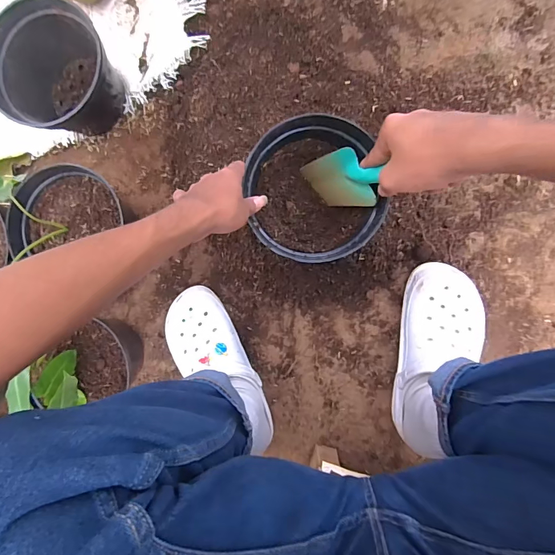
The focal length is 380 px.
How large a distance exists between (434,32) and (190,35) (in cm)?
39.0

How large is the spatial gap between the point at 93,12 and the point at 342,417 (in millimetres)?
803

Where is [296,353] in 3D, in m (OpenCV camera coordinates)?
(0.028, 0.122, 0.631)

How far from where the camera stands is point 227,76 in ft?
1.96

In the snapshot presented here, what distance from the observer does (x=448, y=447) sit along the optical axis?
0.47 metres

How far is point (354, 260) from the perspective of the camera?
55.5 cm

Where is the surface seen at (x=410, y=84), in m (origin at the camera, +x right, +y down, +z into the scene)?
(0.207, -0.308, 0.610)

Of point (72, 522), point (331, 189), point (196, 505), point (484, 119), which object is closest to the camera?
point (72, 522)

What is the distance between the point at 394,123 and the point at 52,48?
56.6cm

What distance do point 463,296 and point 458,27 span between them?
0.42 m

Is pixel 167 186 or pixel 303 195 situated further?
pixel 167 186

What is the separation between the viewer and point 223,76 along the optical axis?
1.949ft

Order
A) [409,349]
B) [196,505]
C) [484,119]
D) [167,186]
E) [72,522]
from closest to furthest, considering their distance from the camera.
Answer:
[72,522], [196,505], [484,119], [409,349], [167,186]

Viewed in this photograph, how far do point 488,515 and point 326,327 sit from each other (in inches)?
12.91

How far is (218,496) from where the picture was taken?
0.877ft

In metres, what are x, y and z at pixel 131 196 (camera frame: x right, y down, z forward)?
(-0.256, -0.141, 0.627)

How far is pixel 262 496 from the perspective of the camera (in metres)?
0.32

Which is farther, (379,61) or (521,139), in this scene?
(379,61)

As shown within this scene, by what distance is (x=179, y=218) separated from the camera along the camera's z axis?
12.33 inches

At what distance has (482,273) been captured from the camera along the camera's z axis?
2.015 ft

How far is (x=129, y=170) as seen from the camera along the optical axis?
62.8 centimetres

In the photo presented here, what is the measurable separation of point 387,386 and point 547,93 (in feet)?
1.66

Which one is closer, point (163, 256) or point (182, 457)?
point (182, 457)
